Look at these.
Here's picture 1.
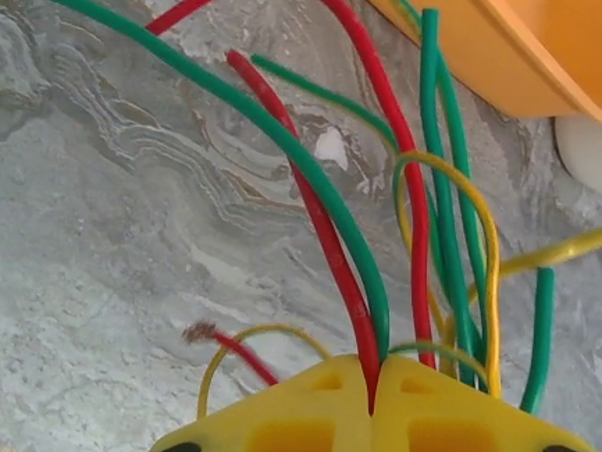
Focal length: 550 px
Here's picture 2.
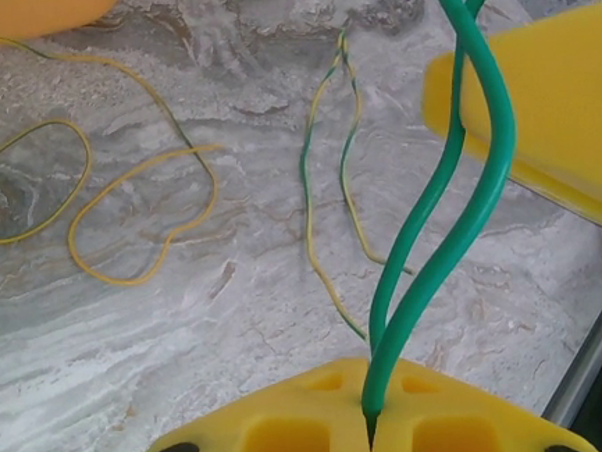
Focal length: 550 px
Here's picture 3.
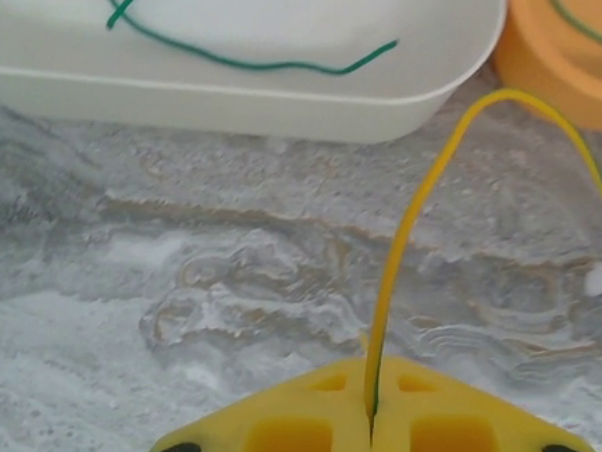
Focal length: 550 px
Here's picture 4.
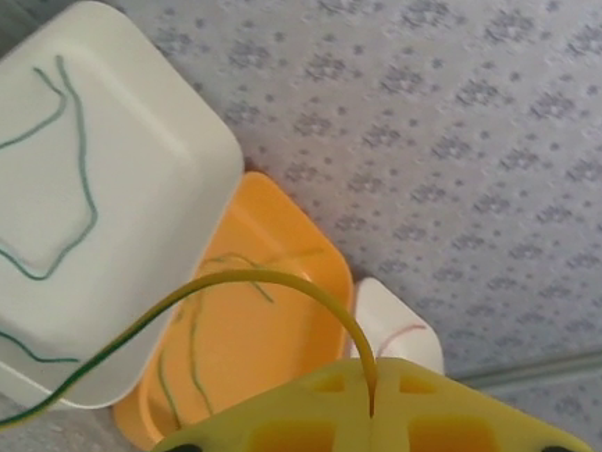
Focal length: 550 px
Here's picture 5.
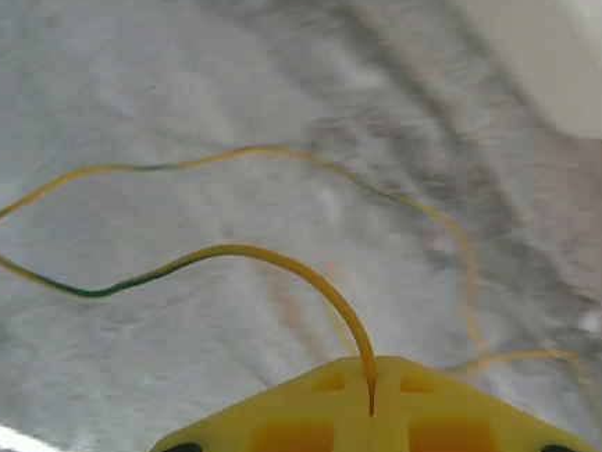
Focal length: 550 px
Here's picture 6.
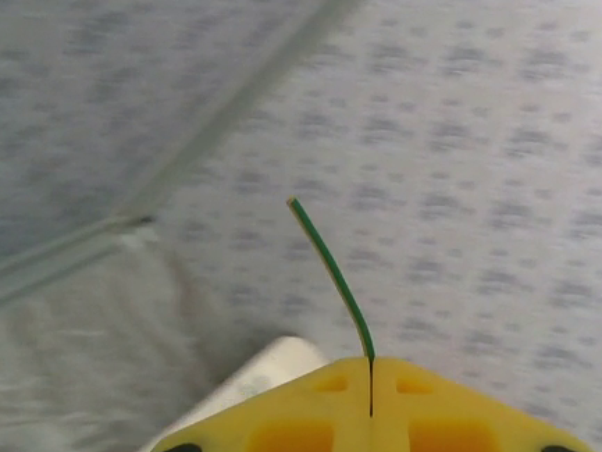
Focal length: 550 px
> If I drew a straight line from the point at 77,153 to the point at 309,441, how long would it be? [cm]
The estimated distance from the point at 309,441 to the point at 77,153 is 54.8 cm.
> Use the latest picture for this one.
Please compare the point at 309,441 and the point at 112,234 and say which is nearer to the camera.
Of the point at 309,441 and the point at 112,234, the camera is closer to the point at 309,441.
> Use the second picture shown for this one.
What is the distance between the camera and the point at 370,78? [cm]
The picture puts the point at 370,78 at a depth of 41.3 cm.
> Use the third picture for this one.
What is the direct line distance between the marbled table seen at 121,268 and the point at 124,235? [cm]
The distance separating the marbled table seen at 121,268 and the point at 124,235 is roughly 1.6 cm.
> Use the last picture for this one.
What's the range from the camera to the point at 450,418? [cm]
Measured from the camera, the point at 450,418 is 7.1 cm away.
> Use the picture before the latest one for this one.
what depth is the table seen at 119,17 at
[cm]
The z-distance from the camera to the table seen at 119,17 is 21.5 cm.
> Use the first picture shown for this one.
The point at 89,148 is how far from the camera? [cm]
The point at 89,148 has a depth from the camera of 18.2 cm.
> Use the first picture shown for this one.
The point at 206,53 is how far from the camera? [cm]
The point at 206,53 lies at roughly 21.0 cm from the camera.
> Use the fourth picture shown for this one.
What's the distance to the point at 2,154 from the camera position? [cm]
The camera is separated from the point at 2,154 by 53.6 cm.
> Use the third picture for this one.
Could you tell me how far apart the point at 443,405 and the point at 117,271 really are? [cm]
The point at 443,405 and the point at 117,271 are 22.2 cm apart.
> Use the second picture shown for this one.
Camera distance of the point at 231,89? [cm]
The distance from the camera to the point at 231,89 comes out to 35.5 cm.
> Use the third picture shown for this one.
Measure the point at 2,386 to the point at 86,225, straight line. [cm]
The straight-line distance between the point at 2,386 and the point at 86,225 is 7.8 cm.
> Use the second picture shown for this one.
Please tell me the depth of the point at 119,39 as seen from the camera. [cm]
The point at 119,39 is at a depth of 33.5 cm.
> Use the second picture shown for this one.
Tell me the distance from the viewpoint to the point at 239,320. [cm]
From where the picture was taken, the point at 239,320 is about 29.9 cm away.
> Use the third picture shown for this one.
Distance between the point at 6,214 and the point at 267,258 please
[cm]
The point at 6,214 and the point at 267,258 sit about 12.6 cm from each other.
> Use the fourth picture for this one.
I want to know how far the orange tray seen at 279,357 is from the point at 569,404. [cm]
A string stretched from the orange tray seen at 279,357 to the point at 569,404 would measure 55.7 cm.
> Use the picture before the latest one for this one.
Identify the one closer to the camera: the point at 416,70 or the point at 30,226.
Between the point at 416,70 and the point at 30,226, the one that comes first in depth is the point at 30,226.
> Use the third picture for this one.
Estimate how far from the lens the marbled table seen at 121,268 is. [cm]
The depth at the marbled table seen at 121,268 is 26.9 cm.
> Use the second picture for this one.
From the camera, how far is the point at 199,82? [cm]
Relative to the camera, the point at 199,82 sits at a depth of 34.6 cm.
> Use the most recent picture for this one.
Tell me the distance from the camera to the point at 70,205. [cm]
The point at 70,205 sits 69.1 cm from the camera.
